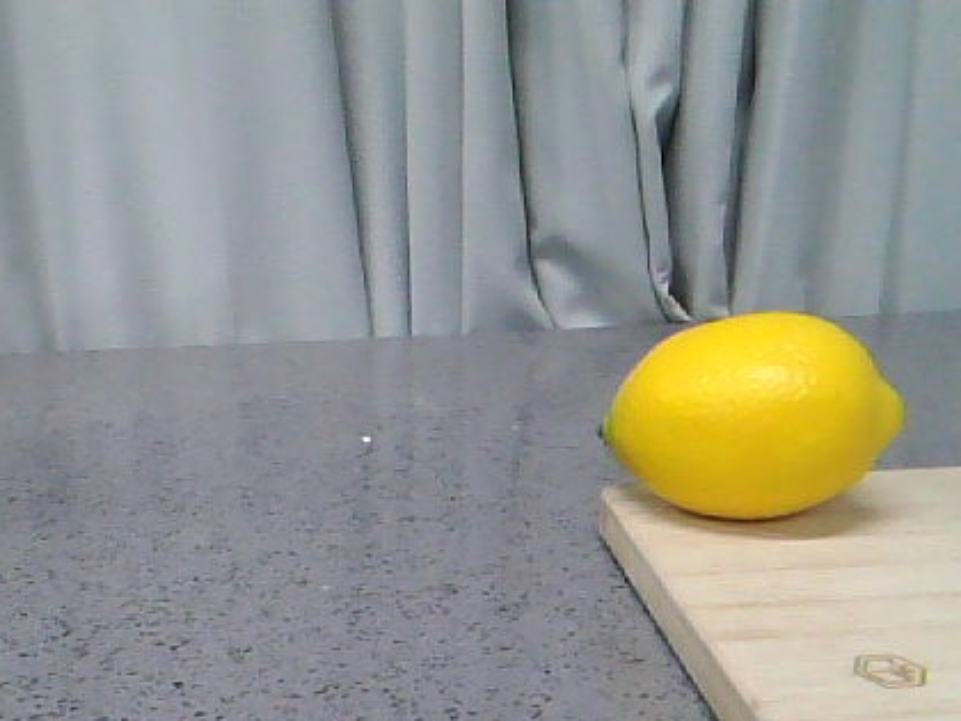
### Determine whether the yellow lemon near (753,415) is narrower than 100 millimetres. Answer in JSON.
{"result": true}

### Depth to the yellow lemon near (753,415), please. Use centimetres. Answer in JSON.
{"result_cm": 34}

